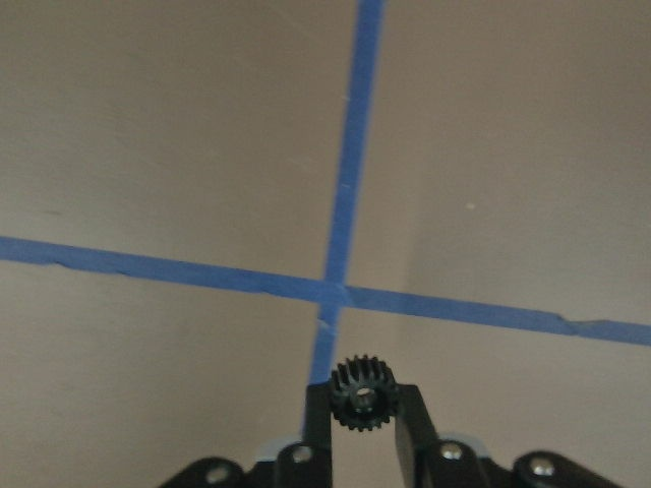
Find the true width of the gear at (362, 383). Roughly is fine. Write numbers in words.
Twenty millimetres
